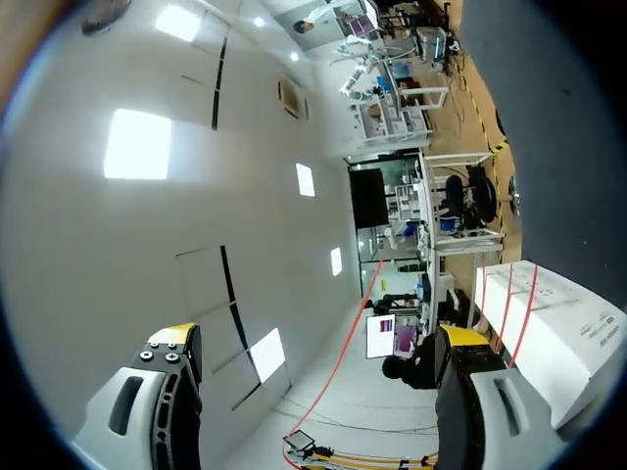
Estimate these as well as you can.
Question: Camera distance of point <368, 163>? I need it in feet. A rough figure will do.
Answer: ~19 ft.

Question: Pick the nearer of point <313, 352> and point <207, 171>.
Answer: Point <207, 171>.

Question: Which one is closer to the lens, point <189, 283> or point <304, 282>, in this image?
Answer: Point <189, 283>.

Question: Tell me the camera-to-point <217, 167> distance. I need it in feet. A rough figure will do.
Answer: ~6 ft.

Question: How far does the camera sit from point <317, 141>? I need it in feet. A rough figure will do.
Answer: ~15 ft.

